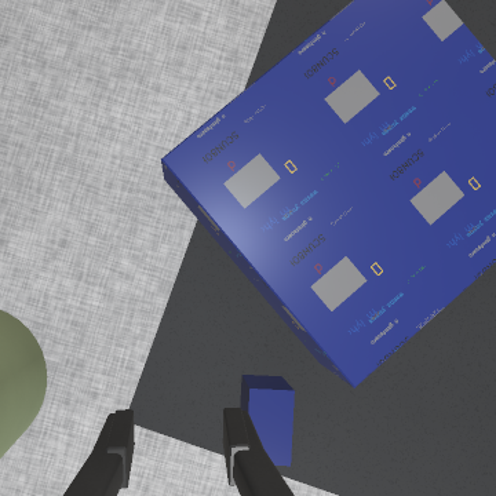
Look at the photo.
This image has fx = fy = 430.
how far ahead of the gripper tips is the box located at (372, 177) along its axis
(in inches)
3.6 inches
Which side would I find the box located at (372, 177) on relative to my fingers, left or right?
Right
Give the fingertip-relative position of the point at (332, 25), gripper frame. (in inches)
3.1 inches to the right, 5.9 inches up and 4.4 inches forward
